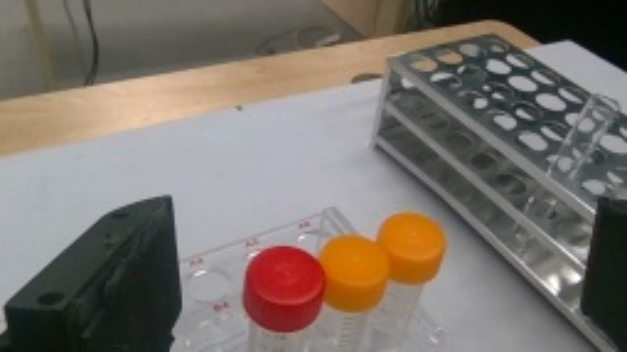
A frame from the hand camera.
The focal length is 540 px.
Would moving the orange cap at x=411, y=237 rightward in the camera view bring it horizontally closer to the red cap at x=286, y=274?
no
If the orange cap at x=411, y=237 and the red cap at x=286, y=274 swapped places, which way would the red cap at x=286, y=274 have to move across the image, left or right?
right
